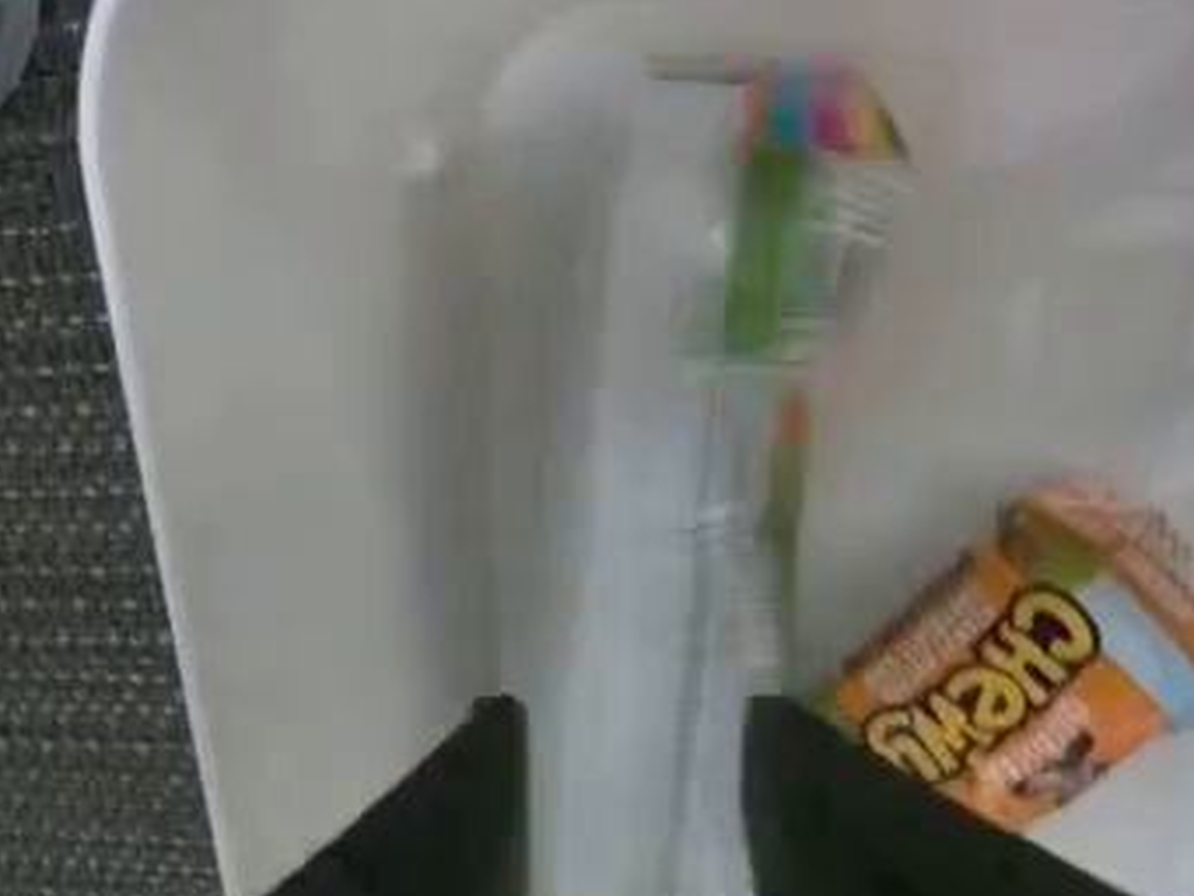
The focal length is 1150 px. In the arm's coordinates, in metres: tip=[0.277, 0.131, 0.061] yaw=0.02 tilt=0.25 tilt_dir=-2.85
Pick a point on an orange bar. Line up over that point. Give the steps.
Orange bar: pixel (1031, 656)
Going straight down, the gripper lands at: (708, 588)
Gap right in the picture: about 0.041 m
Gap up in the picture: about -0.009 m
Picture right, in the arm's axes = (cos(yaw), sin(yaw)) = (cos(0.02), sin(0.02)) = (1.000, 0.020)
Picture up, in the arm's axes = (-sin(yaw), cos(yaw)) = (-0.020, 1.000)
Move = gap right * picture right + gap up * picture up = 0.041 * (1.000, 0.020) + (-0.009) * (-0.020, 1.000) = (0.041, -0.008) m
Goal = tip + move = (0.277, 0.131) + (0.041, -0.008) = (0.318, 0.123) m
Length of the move = sqrt(0.041^2 + (-0.008)^2) = 0.042 m
Lined up to begin with (within 0.02 m)? 0.042 >= 0.02, so no
